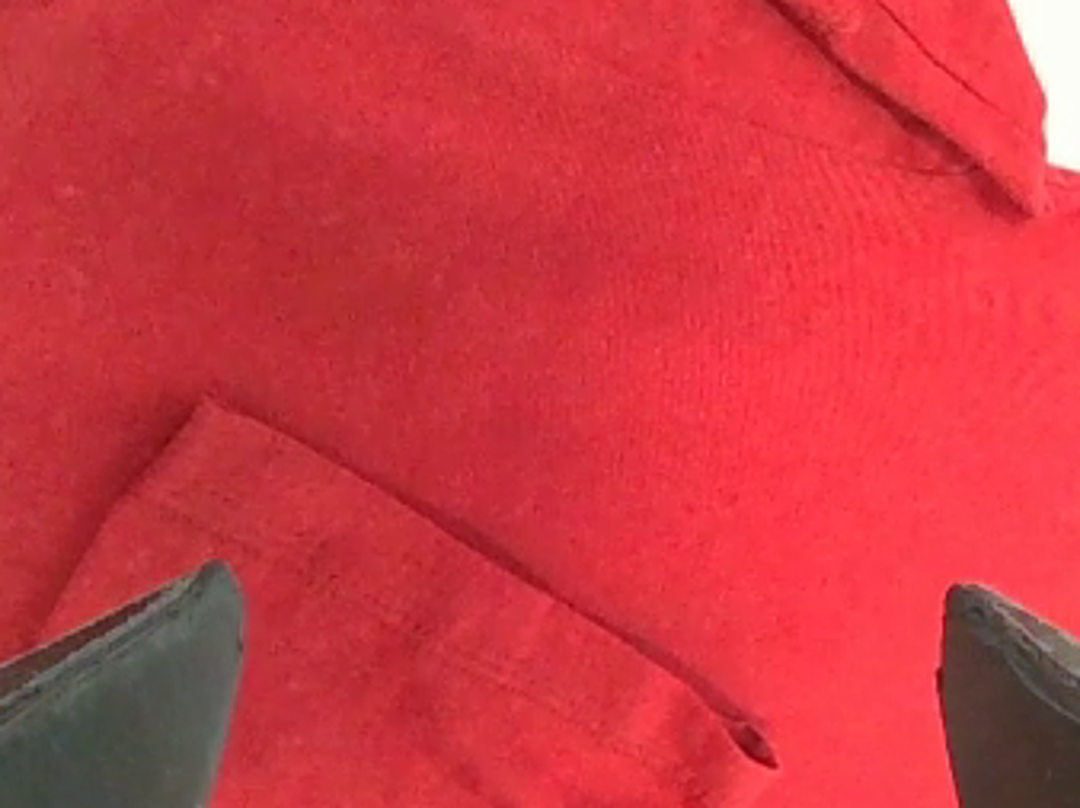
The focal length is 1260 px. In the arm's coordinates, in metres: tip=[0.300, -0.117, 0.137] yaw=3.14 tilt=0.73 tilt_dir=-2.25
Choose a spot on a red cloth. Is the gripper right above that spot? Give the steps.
Red cloth: at (458, 186)
Going straight down, the gripper lands at: (306, 367)
Error right in the image ~ 0.033 m
Error up in the image ~ 0.035 m
Image right, in the arm's axes = (cos(yaw), sin(yaw)) = (cos(3.14), sin(3.14)) = (-1.000, 0.002)
Image up, in the arm's axes = (-sin(yaw), cos(yaw)) = (-0.002, -1.000)
Move = error right * image right + error up * image up = 0.033 * (-1.000, 0.002) + 0.035 * (-0.002, -1.000) = (-0.033, -0.035) m
New position = tip + move = (0.300, -0.117) + (-0.033, -0.035) = (0.267, -0.152) m
Distance to move = sqrt((-0.033)**2 + (-0.035)**2) = 0.048 m
Lined up (within 0.02 m)? 0.048 >= 0.02, so no
